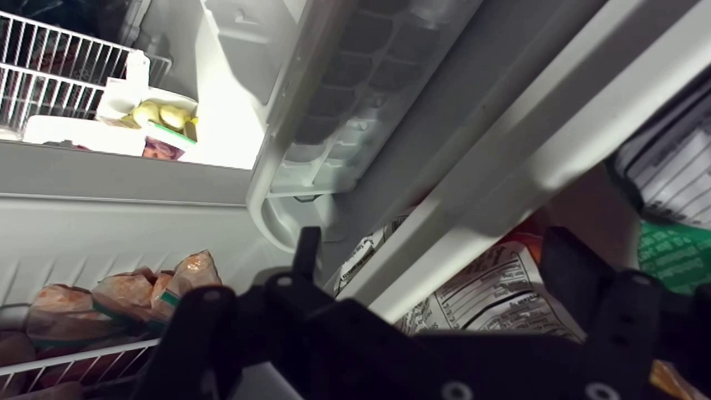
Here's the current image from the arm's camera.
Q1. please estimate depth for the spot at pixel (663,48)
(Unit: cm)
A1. 11.8 cm

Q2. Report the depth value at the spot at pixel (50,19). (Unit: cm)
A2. 100.5 cm

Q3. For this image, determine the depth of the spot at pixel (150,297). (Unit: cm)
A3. 59.2 cm

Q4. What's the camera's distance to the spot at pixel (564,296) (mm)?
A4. 144 mm

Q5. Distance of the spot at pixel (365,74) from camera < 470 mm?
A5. Yes

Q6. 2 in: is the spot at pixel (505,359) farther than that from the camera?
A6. Yes

